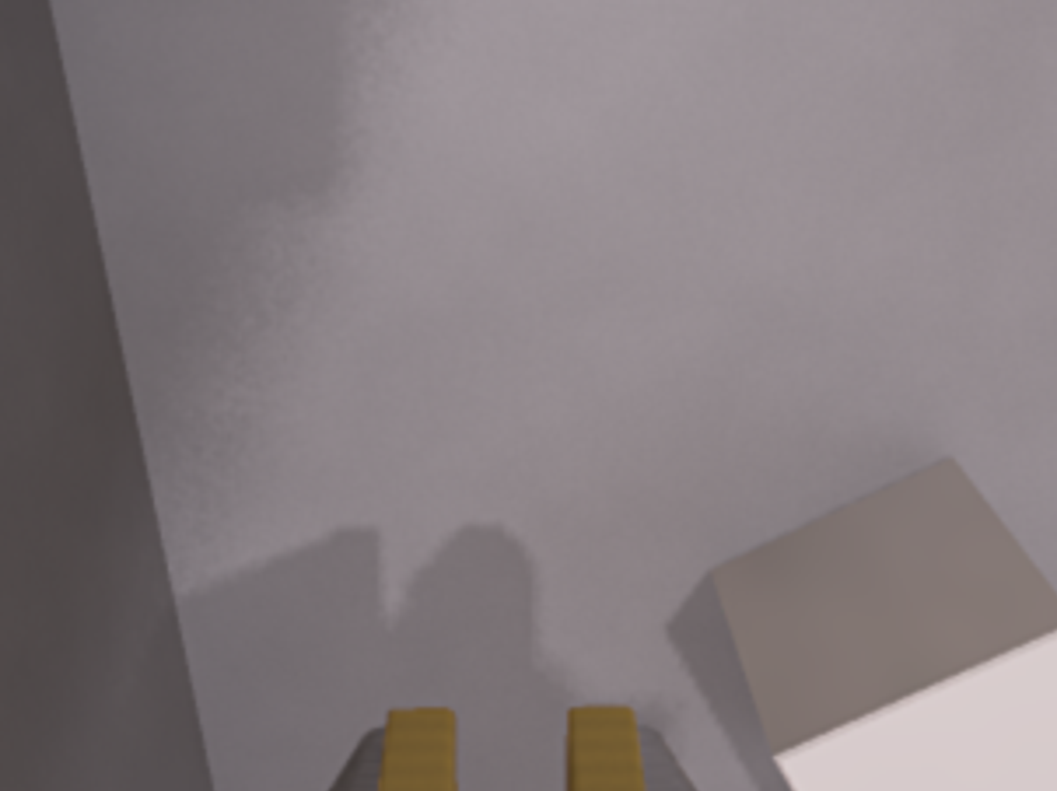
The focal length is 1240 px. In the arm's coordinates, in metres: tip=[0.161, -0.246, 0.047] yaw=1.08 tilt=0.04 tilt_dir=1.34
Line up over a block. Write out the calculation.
Block: at (936, 712)
Spot straight below the gripper: (493, 497)
Offset right in the picture ≈ 0.052 m
Offset up in the picture ≈ -0.008 m
Picture right, in the arm's axes = (cos(yaw), sin(yaw)) = (cos(1.08), sin(1.08)) = (0.471, 0.882)
Picture up, in the arm's axes = (-sin(yaw), cos(yaw)) = (-0.882, 0.471)
Move = offset right × picture right + offset up × picture up = 0.052 × (0.471, 0.882) + (-0.008) × (-0.882, 0.471) = (0.032, 0.042) m
Goal = tip + move = (0.161, -0.246) + (0.032, 0.042) = (0.193, -0.204) m
Distance to move = √(0.032² + 0.042²) = 0.053 m
Lined up to begin with (within 0.02 m)? 0.053 ≥ 0.02, so no
